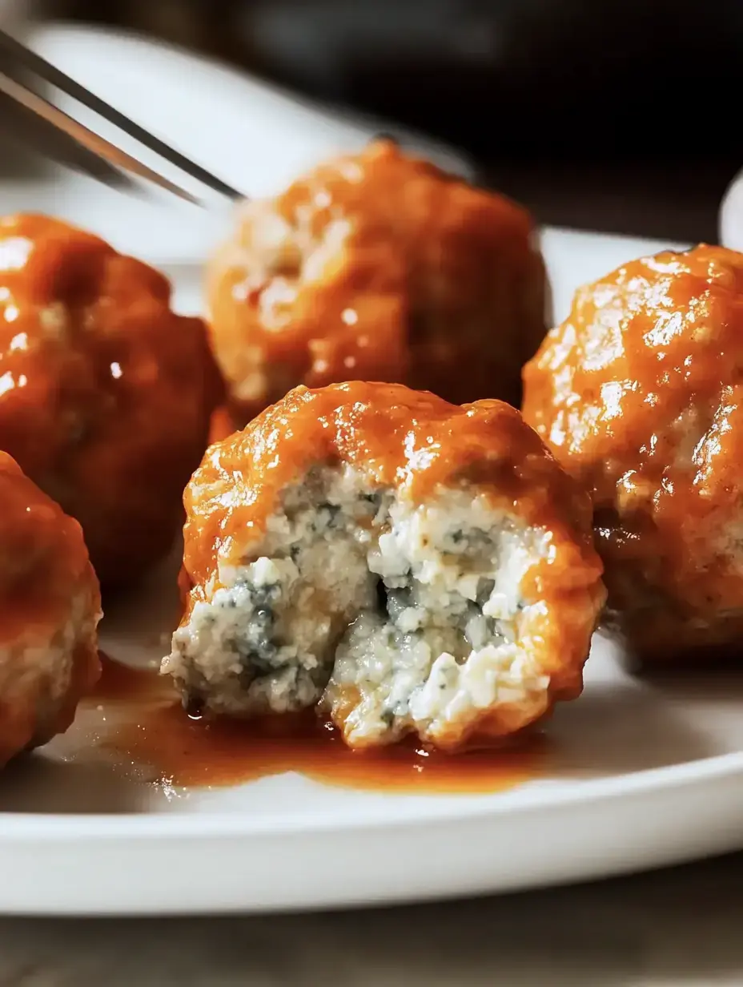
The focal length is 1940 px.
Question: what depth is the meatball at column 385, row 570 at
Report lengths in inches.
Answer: 7.4 inches

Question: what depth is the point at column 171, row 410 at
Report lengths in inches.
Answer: 8.6 inches

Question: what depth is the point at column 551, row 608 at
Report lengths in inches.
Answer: 7.1 inches

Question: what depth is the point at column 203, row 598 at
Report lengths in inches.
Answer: 7.5 inches

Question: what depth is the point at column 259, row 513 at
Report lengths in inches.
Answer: 7.4 inches

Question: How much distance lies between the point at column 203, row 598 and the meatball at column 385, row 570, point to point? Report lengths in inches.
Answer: 0.7 inches

